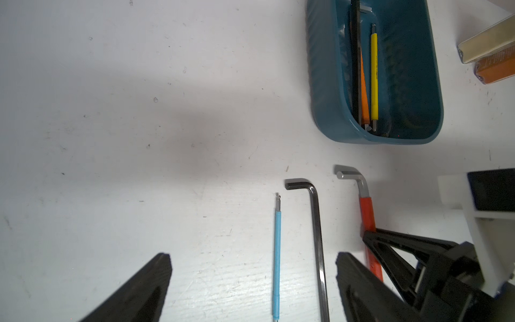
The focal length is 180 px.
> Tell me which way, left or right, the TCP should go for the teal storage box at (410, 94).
Right, no doubt.
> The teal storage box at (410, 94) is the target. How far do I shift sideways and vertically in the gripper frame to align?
The alignment correction needed for the teal storage box at (410, 94) in gripper coordinates is 0.225 m to the right and 0.047 m up.
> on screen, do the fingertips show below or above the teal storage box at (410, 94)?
In the picture, the fingertips are below the teal storage box at (410, 94).
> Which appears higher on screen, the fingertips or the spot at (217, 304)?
In the picture, the fingertips appear higher than the spot at (217, 304).
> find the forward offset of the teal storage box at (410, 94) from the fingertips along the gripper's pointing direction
The teal storage box at (410, 94) is 0.207 m ahead.
